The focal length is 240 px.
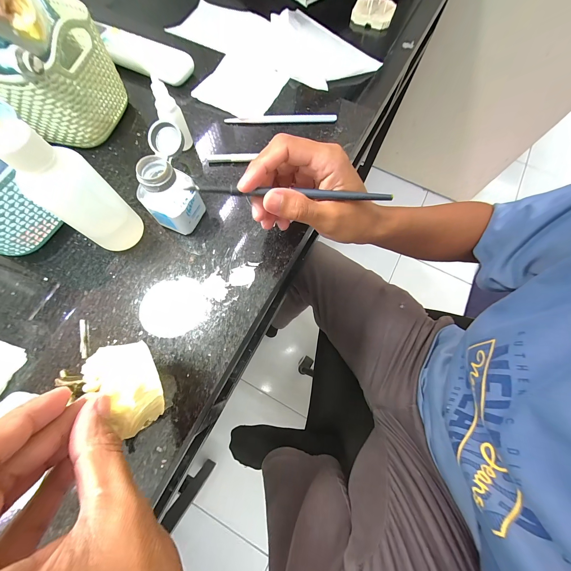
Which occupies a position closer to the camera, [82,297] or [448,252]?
[82,297]

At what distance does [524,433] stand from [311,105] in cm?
39.9

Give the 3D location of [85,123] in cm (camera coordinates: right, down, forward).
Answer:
(-21.4, -17.3, 25.9)

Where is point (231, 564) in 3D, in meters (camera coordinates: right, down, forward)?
(-0.172, 0.892, 0.776)

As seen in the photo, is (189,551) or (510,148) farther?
(510,148)

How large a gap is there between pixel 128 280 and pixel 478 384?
368mm

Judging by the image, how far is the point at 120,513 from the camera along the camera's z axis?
0.097m

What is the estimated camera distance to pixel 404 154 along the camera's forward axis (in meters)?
1.041

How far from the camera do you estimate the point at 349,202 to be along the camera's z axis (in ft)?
0.657

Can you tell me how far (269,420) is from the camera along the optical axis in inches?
35.23

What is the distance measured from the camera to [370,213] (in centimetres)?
22.2

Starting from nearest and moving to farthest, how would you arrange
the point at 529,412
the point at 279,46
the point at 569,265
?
the point at 529,412 < the point at 569,265 < the point at 279,46

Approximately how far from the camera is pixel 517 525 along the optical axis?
177mm

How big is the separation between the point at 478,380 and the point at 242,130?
388 mm

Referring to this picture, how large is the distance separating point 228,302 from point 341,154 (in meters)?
0.161

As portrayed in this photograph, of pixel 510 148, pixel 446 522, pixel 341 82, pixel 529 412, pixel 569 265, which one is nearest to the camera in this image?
pixel 529 412

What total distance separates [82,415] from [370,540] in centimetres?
26.4

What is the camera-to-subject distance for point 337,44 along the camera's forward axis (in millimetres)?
405

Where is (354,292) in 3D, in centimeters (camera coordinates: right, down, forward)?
(14.1, 1.5, 49.5)

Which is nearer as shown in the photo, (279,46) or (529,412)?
(529,412)

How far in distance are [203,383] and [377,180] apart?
1.215m

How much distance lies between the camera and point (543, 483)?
0.162m

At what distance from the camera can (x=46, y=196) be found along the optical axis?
0.175 metres
